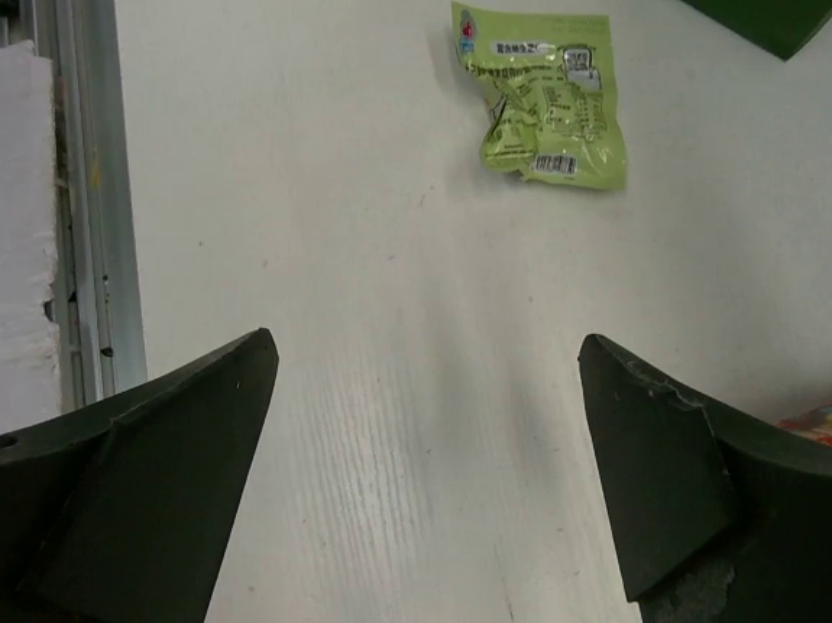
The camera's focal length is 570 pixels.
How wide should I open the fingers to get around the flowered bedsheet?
Not visible

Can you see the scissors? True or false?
False

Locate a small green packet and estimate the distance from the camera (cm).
column 544, row 109, 27.3 centimetres

